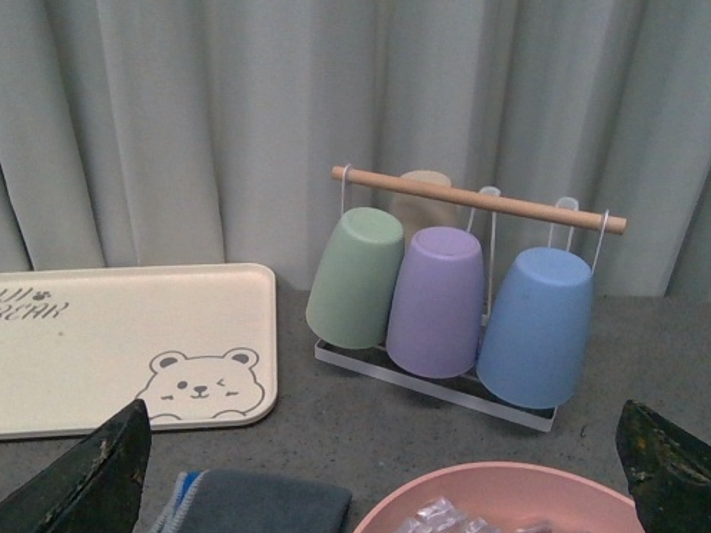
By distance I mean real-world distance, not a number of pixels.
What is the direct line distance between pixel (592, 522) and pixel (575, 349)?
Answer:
It's about 132 millimetres.
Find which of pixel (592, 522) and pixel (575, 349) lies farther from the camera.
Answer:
That would be pixel (575, 349).
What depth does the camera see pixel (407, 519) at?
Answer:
I'd say 323 millimetres.
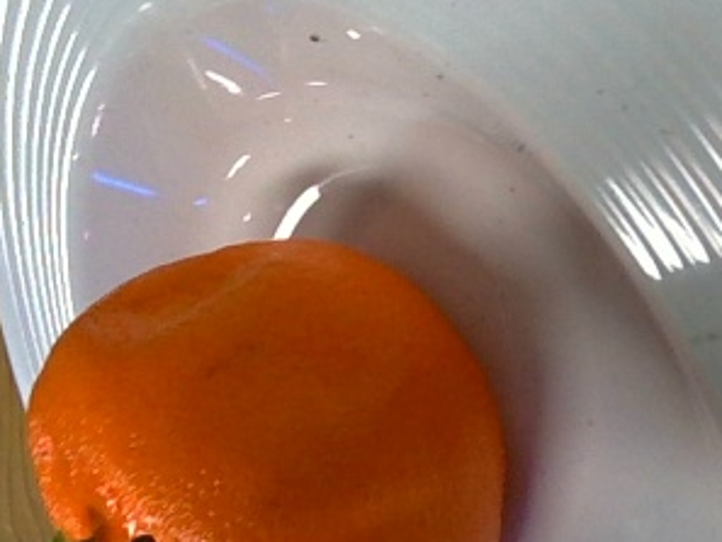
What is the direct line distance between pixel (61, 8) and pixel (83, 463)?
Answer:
It's about 74 millimetres.
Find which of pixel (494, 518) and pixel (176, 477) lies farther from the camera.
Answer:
That would be pixel (494, 518).
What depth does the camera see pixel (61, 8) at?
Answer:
I'd say 161 millimetres.
